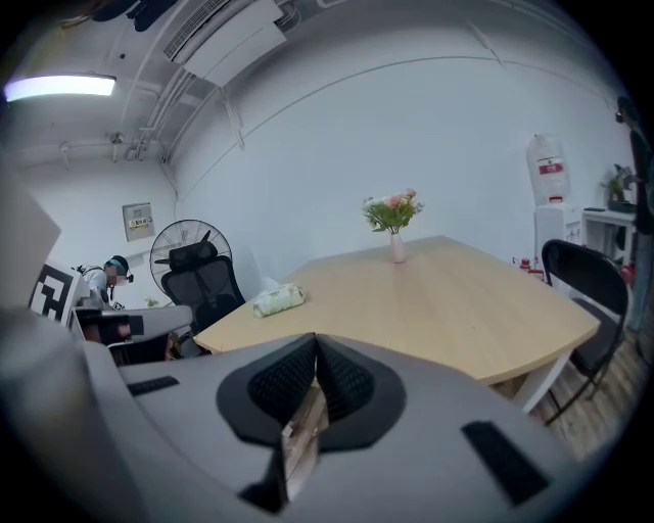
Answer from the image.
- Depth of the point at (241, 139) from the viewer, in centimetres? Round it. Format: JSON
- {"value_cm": 123}
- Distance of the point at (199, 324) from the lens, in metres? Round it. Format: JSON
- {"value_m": 0.80}
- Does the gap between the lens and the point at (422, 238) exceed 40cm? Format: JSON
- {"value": true}
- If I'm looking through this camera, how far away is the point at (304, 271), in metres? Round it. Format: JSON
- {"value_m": 0.94}
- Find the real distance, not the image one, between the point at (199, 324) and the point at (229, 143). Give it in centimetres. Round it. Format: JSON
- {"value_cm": 177}
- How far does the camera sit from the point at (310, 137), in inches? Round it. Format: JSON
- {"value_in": 40}
